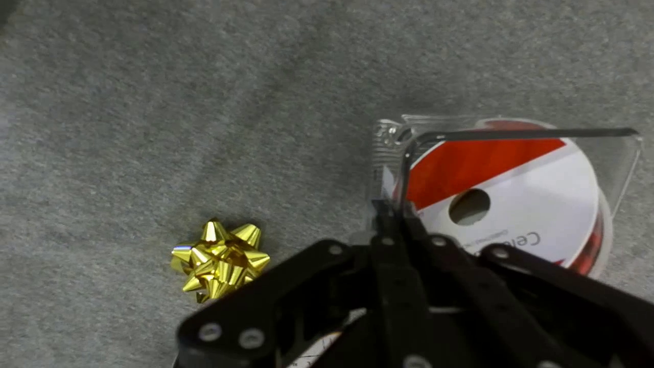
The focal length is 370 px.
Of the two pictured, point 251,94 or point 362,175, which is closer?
point 251,94

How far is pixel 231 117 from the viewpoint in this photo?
249 millimetres

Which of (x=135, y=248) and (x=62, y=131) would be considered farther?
(x=135, y=248)

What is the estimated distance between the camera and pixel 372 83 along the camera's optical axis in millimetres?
249

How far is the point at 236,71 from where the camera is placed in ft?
0.79

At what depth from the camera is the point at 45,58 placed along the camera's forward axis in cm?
22.8

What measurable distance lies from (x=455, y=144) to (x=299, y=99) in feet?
0.40

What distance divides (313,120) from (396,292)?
6.97 inches

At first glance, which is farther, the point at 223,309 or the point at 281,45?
the point at 281,45

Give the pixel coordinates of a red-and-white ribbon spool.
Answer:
(521,209)

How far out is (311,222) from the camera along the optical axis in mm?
280

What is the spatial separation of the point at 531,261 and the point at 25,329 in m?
0.36

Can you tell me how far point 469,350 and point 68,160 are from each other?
10.61 inches

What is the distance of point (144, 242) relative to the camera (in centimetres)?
27.5

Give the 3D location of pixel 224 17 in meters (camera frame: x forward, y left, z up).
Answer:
(0.228, 0.062, 0.103)

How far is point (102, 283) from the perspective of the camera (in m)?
0.28

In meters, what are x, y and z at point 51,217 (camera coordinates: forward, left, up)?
(0.263, 0.193, -0.023)

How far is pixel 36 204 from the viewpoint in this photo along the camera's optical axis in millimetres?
259

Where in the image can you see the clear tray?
(531, 133)
